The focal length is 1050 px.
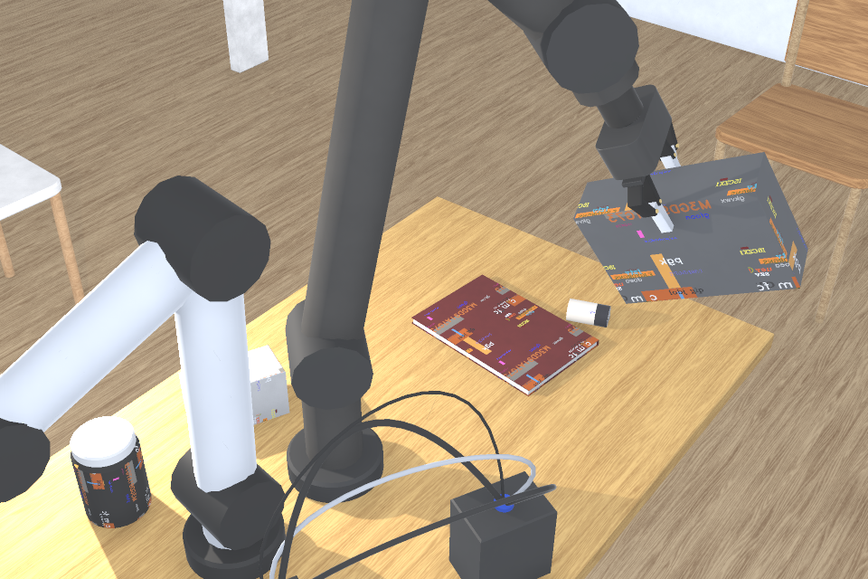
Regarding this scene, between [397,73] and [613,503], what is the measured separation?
1.989ft

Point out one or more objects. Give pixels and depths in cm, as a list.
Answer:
- box (706, 237): 115.6 cm
- jar (110, 471): 118.6 cm

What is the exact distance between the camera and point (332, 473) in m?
1.272

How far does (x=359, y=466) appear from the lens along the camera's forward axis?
1.282m

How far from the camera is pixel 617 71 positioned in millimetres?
1015

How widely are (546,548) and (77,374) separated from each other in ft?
1.759

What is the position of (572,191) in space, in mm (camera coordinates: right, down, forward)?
(460, -325, 3480)

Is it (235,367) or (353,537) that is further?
(353,537)

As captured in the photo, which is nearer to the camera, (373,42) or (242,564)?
(373,42)

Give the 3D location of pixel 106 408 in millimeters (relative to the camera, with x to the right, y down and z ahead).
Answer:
(-818, 297, 2620)

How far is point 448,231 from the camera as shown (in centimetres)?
176.8

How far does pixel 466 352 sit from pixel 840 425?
4.825 ft

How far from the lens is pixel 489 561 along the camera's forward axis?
112.5 centimetres

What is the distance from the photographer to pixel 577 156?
3.673 m

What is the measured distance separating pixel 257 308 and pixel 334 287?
187.9cm

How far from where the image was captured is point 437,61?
4297 millimetres

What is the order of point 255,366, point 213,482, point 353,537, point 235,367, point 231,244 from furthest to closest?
1. point 255,366
2. point 353,537
3. point 213,482
4. point 235,367
5. point 231,244

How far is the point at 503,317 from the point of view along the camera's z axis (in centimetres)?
156.2
